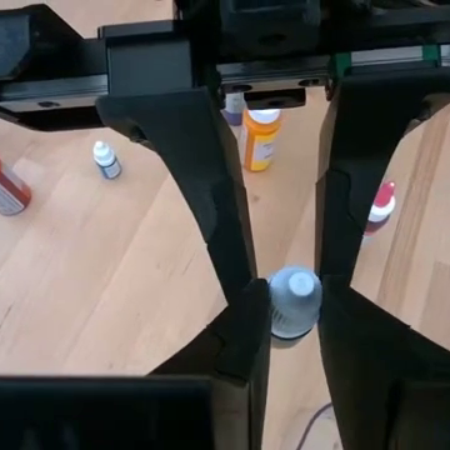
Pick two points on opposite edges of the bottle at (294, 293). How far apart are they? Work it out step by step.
Actual size: about 1.9 cm
Edges: (293, 266), (298, 336)
Apparent size = sqrt((298 - 293)^2 + (336 - 266)^2) = 70 px
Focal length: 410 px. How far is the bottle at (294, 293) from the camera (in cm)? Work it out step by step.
Distance from the camera = focal length * actual size / apparent size = 410 * 1.9 / 70 = 11.1 cm
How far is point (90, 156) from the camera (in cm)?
40.6
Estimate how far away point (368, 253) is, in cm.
40.1
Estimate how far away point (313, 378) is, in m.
0.354
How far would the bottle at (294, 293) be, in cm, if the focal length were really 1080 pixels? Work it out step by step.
Distance from the camera = focal length * actual size / apparent size = 1080 * 1.9 / 70 = 29.3 cm
